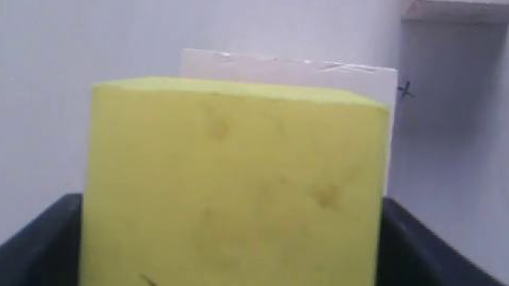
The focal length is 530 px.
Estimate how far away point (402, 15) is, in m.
0.26
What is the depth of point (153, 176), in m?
0.09
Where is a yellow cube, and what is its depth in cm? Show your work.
Location: (233, 198)
Endpoints: (84, 222), (377, 242)
Size in the image = sqrt((377 - 84)**2 + (242 - 222)**2) = 294 px
Physical size ~ 5.2 cm
Depth = focal length * physical size / size in the image = 530 * 5.2 / 294 = 9.4 cm
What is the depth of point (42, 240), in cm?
8.9
